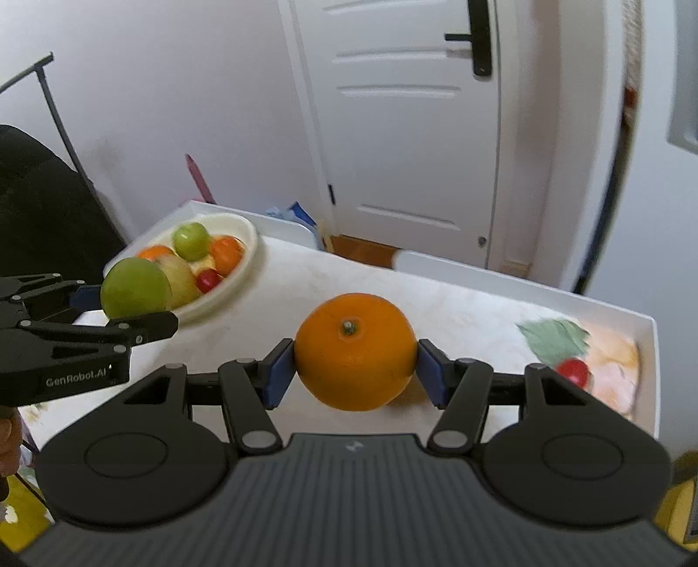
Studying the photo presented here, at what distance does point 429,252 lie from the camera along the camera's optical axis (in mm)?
1476

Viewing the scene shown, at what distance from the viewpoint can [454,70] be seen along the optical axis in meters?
0.89

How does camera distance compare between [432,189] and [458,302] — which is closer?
[458,302]

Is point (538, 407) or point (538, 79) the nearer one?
point (538, 407)

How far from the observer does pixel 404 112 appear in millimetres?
1091

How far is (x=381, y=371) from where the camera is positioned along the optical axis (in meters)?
0.12

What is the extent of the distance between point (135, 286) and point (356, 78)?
1.18 meters

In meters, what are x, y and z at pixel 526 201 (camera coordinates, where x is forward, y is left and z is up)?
(1.055, -0.636, 0.247)

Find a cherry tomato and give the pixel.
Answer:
[572, 371]

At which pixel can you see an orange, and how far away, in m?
(354,351), 0.119 m

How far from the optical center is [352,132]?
1260 mm

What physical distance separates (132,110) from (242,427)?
1.00 meters

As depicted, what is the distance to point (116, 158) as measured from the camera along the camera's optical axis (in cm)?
70.1

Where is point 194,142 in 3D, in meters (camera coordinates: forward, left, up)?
(0.920, 0.516, 0.413)

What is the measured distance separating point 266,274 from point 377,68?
3.248 feet

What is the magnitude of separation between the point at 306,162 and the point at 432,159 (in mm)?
580

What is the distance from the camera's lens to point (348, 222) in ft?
5.31

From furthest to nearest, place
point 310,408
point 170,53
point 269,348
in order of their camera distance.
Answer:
point 170,53
point 269,348
point 310,408

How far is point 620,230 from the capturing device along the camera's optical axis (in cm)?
24.2
